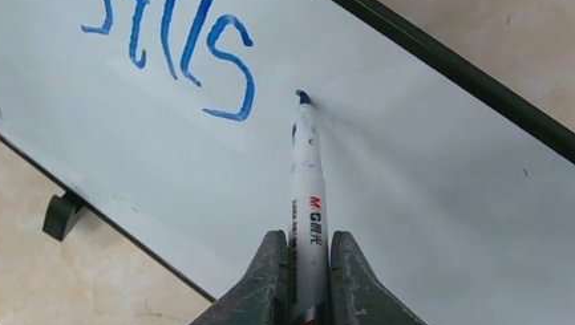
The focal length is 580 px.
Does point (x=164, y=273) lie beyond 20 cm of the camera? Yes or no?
yes
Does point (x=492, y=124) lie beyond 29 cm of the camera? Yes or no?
no
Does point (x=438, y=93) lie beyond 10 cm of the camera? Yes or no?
yes
